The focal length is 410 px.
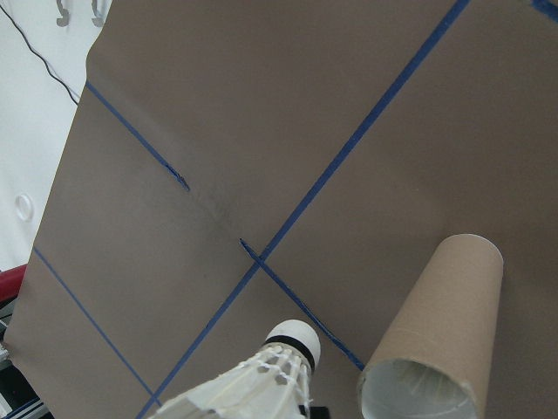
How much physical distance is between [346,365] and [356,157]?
0.26 m

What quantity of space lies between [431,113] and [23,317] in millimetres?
990

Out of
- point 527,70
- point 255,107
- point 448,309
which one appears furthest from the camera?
point 255,107

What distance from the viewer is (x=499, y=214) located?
386 millimetres

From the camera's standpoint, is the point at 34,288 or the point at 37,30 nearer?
the point at 37,30

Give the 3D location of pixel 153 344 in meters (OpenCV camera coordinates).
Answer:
(-0.221, 0.225, 0.721)

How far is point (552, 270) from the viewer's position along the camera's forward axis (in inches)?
14.73

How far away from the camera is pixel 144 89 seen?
1.905ft

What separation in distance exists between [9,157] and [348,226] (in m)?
0.92

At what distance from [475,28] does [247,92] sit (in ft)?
0.83

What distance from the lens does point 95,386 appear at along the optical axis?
2.835 feet

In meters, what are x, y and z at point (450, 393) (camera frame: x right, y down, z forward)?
(0.095, 0.098, 0.226)

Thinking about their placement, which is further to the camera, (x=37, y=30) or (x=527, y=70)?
(x=37, y=30)

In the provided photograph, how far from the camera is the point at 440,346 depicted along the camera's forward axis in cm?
22.8

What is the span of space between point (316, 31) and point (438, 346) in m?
0.34

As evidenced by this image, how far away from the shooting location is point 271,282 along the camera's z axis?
21.61 inches

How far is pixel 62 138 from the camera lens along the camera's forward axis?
0.87m

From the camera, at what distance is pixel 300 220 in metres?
0.50

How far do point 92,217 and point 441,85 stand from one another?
599 millimetres

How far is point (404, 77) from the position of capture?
399mm

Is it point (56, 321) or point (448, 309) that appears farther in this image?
point (56, 321)

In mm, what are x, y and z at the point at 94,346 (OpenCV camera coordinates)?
(-370, 261, 824)

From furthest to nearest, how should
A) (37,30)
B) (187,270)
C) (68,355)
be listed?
1. (68,355)
2. (37,30)
3. (187,270)
